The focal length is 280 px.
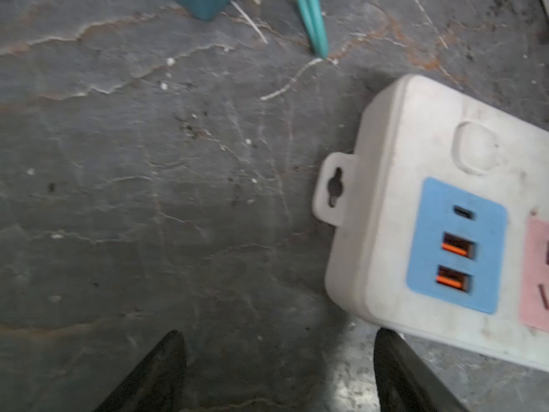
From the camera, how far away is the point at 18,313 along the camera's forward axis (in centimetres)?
9.4

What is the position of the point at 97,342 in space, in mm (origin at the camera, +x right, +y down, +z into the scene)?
(-58, 42, 97)

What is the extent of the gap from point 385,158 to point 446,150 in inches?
0.88

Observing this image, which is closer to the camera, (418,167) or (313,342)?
(418,167)

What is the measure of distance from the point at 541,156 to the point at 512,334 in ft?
0.19

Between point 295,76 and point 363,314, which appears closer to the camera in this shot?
point 363,314

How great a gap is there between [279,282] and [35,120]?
3.99 inches

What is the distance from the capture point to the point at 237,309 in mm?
106

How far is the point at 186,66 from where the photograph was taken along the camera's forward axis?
0.356 feet

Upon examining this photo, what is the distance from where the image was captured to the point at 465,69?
0.432 ft

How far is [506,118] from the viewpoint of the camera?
0.10m

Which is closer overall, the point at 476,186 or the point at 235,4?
the point at 476,186

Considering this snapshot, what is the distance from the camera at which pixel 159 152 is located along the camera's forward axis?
0.343 feet

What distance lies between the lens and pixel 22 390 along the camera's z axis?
93mm

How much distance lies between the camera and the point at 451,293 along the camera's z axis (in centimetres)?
8.8

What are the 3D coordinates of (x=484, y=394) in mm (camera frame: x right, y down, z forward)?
(88, 74, 120)

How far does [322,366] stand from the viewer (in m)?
0.11

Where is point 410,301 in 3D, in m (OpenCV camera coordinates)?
(0.041, 0.026, 0.085)

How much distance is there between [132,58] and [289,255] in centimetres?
9.2

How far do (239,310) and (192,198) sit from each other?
4.2 cm

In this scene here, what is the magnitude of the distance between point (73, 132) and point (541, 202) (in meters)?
0.17
